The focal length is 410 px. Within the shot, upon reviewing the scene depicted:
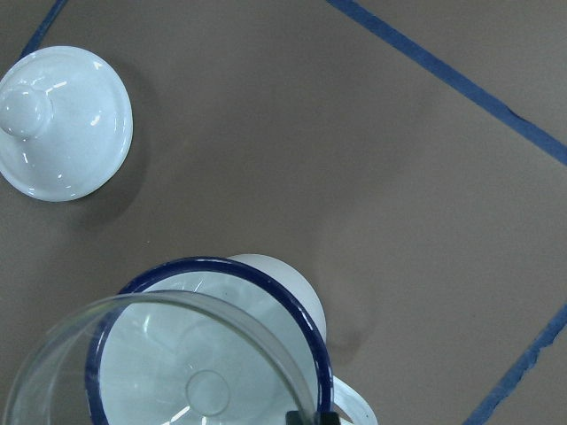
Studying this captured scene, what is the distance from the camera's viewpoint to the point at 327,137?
0.271 metres

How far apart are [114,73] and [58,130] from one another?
55mm

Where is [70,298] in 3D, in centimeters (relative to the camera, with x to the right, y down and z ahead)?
(-15.5, 6.1, 29.8)

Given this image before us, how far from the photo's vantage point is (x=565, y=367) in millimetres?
249

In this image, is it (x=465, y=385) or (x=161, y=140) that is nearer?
(x=465, y=385)

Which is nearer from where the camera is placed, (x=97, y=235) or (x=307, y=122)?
(x=307, y=122)

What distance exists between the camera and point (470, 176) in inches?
10.16

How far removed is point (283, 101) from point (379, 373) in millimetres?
189

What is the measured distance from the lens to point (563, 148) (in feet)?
0.820

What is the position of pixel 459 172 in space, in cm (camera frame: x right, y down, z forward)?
(11.1, -2.7, 25.9)

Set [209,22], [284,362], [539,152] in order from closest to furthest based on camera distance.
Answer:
[284,362] → [539,152] → [209,22]

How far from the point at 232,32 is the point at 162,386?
22.5cm

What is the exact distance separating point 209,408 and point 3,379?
0.212 metres

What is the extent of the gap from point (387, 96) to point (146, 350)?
0.205 m

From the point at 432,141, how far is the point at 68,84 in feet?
0.793

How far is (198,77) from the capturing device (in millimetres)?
285

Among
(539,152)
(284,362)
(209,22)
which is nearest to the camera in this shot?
(284,362)

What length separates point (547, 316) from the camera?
0.251 metres

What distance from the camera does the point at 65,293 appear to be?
0.299 m

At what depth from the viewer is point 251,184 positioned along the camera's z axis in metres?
0.279

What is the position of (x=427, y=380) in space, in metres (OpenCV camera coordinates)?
(0.091, 0.105, 0.261)

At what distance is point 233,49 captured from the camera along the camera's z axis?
281 mm

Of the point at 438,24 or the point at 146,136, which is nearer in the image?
the point at 438,24
